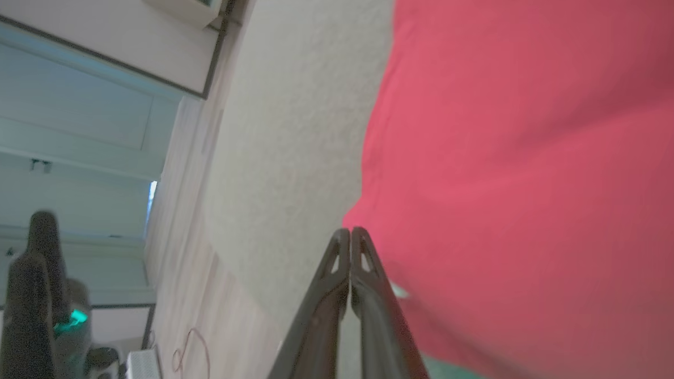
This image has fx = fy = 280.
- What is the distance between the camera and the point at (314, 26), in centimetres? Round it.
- ~27 centimetres
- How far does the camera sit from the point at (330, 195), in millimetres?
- ~205 millimetres
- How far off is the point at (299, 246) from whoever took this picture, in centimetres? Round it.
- ~23 centimetres
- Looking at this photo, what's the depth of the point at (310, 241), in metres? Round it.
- ~0.22 metres
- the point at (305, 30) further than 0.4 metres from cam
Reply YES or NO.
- NO
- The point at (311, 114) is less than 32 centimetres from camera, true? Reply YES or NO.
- YES
